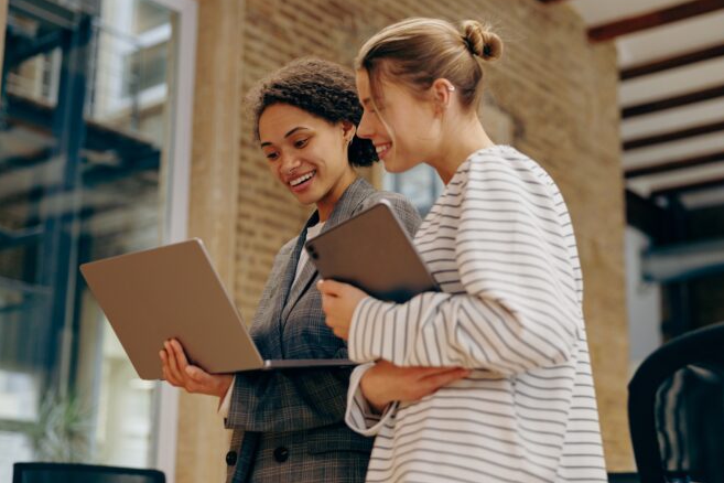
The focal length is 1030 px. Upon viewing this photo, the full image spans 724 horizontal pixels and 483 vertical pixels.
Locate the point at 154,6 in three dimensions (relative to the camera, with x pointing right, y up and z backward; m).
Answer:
(-0.99, 1.13, -4.95)

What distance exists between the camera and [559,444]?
4.68ft

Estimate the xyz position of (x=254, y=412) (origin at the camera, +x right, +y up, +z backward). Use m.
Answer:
(-0.19, -0.30, -1.82)

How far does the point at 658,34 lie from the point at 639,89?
3.30 ft

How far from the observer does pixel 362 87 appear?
1.65 meters

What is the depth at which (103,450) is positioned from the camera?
4.55 metres

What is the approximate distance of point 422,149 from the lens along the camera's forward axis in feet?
5.31

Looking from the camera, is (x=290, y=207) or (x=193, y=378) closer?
(x=193, y=378)

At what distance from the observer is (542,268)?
1418 millimetres

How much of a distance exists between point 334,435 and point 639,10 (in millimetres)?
6905

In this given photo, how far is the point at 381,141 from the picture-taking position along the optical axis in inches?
64.6

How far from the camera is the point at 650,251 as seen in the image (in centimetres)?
1271

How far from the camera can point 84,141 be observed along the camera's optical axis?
4.76 meters

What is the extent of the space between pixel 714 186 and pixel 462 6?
6517 millimetres

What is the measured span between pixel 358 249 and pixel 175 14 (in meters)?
3.80

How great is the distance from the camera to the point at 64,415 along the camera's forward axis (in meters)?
4.54

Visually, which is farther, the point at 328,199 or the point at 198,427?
the point at 198,427

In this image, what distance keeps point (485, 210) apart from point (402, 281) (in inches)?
6.2

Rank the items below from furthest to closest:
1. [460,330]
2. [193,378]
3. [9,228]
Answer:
[9,228] → [193,378] → [460,330]

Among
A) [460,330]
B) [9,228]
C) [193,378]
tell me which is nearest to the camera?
[460,330]

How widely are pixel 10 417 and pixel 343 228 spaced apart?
3262 millimetres

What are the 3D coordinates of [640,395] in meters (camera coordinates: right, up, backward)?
(0.33, -0.18, -1.21)
